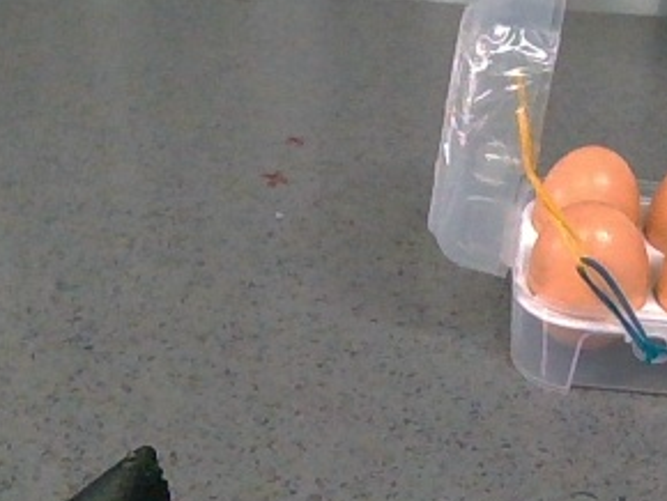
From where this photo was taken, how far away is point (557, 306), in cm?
around 31.0 cm

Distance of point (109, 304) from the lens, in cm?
around 37.8 cm

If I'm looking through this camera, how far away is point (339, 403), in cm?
around 32.1 cm

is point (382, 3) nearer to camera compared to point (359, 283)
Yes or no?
no

